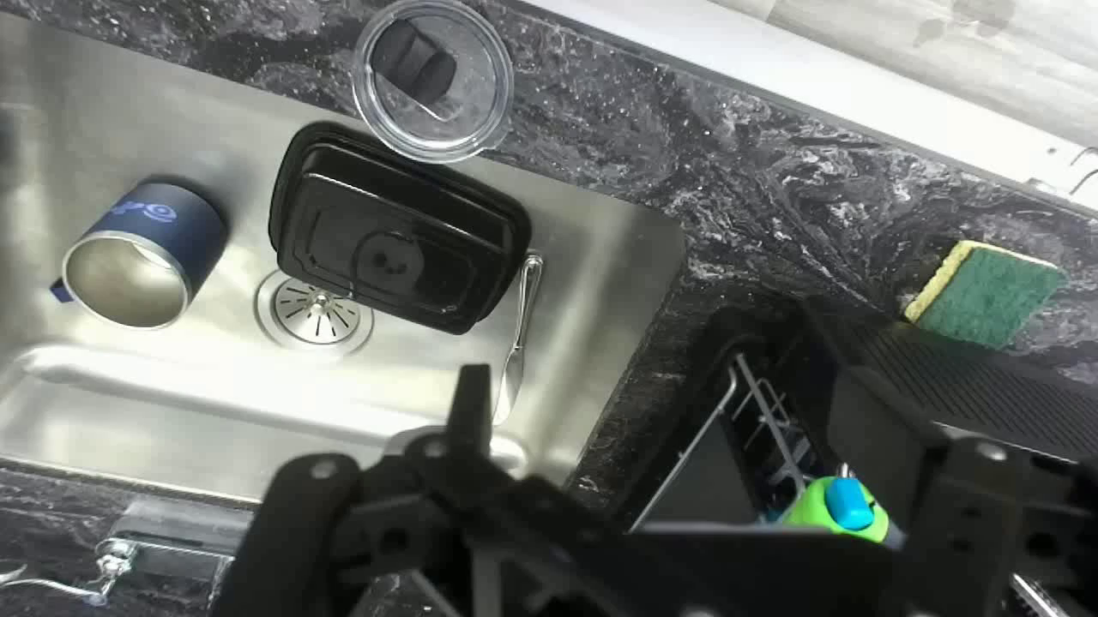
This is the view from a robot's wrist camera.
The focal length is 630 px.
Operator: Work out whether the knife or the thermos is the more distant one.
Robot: The knife
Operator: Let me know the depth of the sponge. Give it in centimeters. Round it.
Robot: About 48 centimeters
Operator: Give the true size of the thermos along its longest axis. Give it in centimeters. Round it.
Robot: About 13 centimeters
